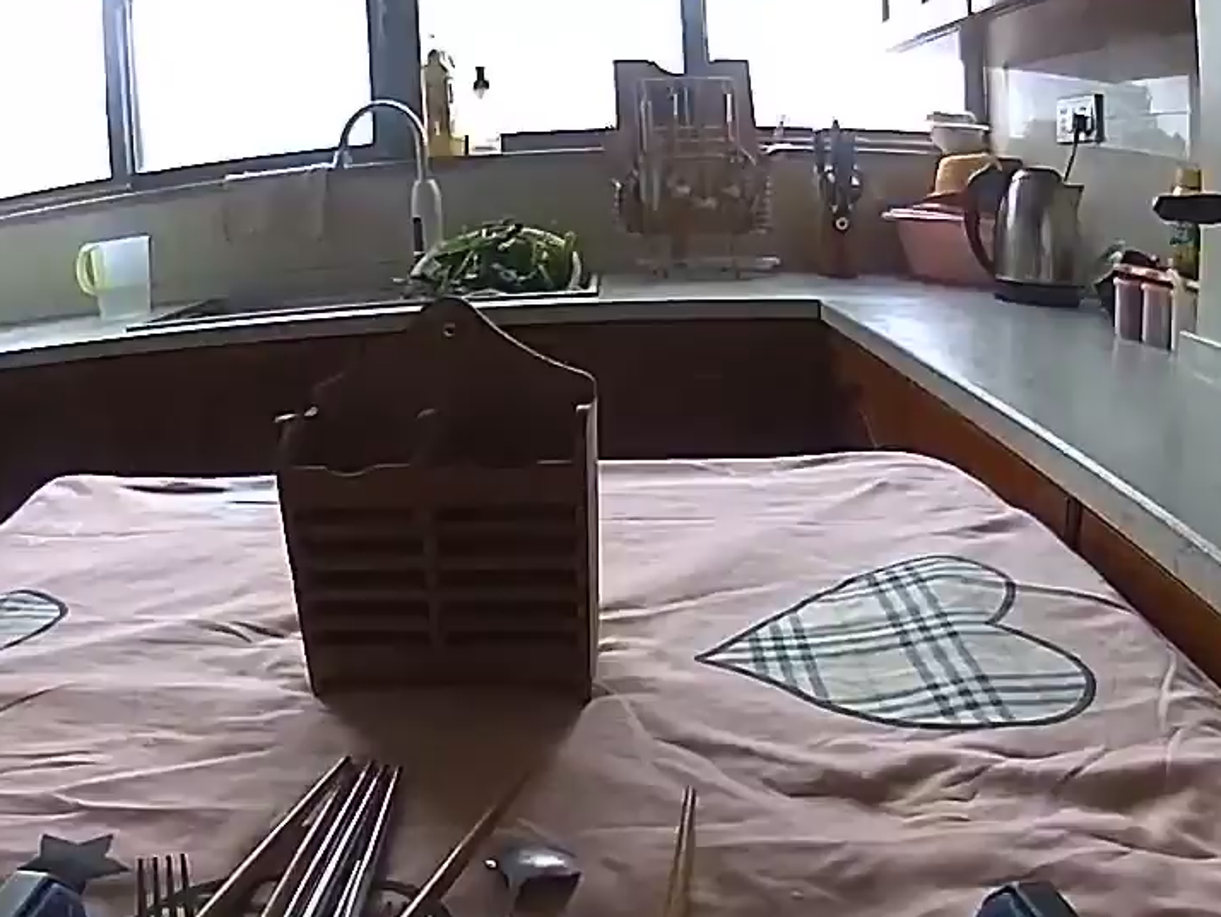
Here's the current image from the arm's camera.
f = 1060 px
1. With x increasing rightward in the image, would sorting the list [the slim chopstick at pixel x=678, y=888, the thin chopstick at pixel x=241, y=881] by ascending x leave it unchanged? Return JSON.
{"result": "no"}
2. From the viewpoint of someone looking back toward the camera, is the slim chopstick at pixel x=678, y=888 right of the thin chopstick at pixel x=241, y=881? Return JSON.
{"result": "no"}
